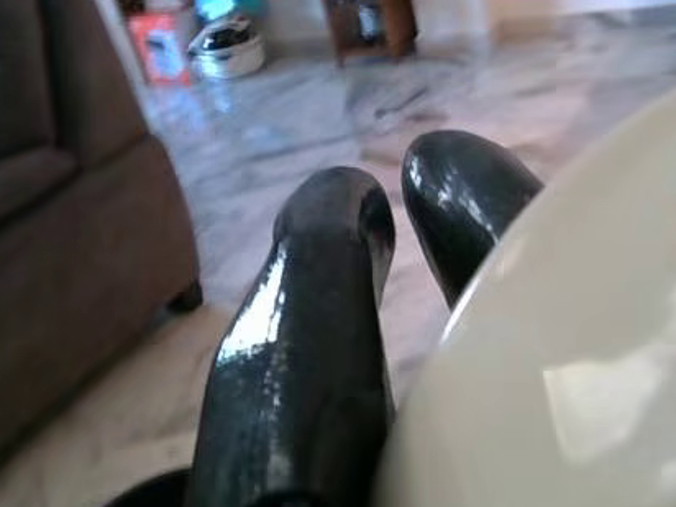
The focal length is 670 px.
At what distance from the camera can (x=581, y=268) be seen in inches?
3.36

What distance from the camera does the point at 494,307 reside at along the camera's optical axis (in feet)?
0.302

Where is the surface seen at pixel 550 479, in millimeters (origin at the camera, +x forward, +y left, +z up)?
(72, -23, -24)

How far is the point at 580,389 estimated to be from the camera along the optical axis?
0.247ft

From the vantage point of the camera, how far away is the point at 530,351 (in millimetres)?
83

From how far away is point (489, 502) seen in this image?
75 mm

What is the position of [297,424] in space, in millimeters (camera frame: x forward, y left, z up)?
(97, 6, -24)

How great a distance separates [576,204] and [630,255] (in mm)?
13

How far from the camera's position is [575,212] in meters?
0.091

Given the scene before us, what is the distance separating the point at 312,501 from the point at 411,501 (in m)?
0.013

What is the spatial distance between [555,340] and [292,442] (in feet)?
0.125

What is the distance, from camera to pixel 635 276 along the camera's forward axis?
7.9cm

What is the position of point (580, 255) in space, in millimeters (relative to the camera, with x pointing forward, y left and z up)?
(86, -32, 0)

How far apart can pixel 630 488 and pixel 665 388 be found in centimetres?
1.1

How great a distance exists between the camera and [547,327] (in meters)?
0.084

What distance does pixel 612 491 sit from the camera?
0.067 metres
